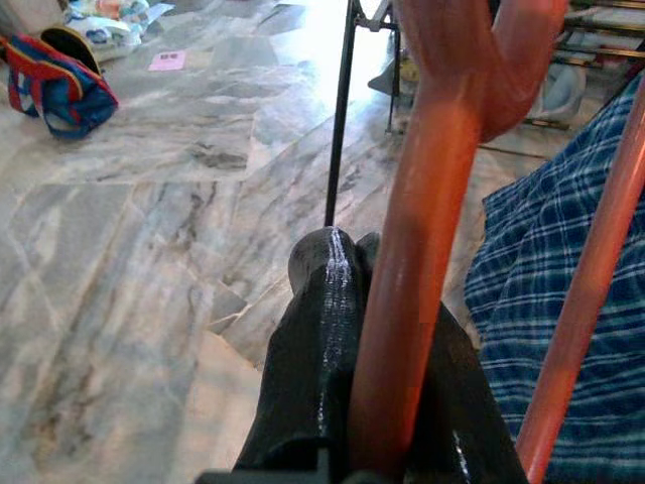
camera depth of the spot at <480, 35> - 64 mm.
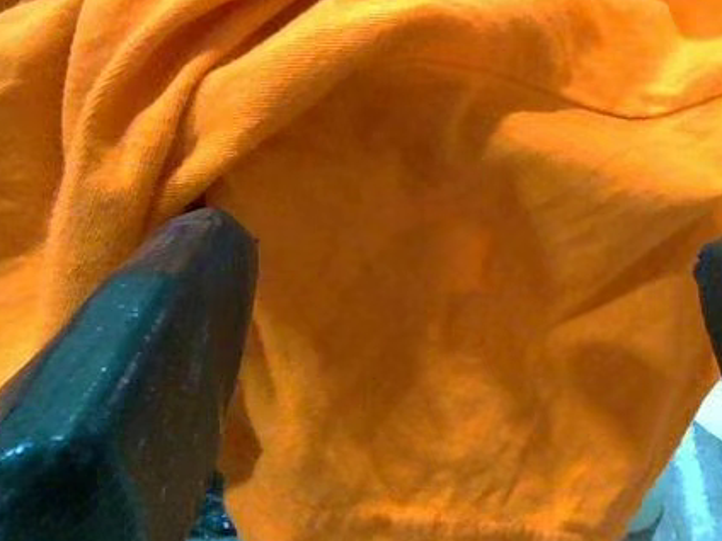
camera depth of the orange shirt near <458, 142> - 125 mm.
